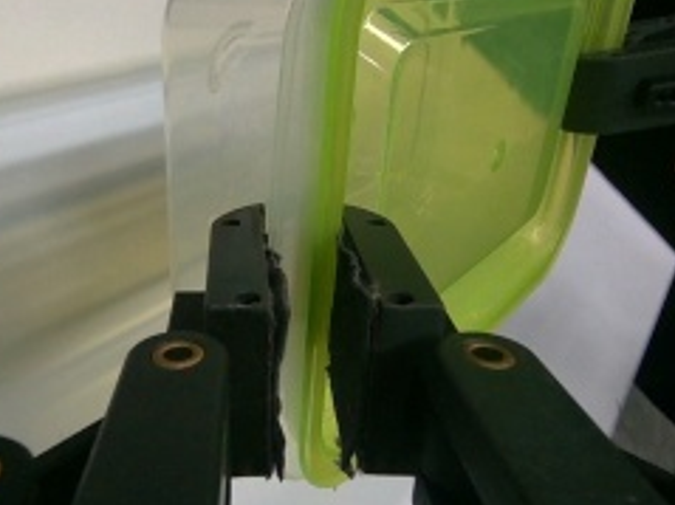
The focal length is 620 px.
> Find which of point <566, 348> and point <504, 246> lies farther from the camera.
point <566, 348>
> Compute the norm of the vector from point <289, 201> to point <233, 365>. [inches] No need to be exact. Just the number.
1
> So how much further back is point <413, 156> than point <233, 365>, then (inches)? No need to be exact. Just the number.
4
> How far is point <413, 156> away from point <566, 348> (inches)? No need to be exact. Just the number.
8
